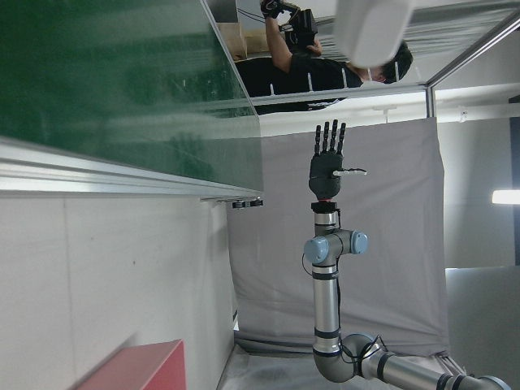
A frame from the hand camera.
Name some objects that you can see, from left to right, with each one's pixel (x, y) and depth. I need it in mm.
1. red box: [157, 366], 558 mm
2. gray curtain: [395, 290], 1618 mm

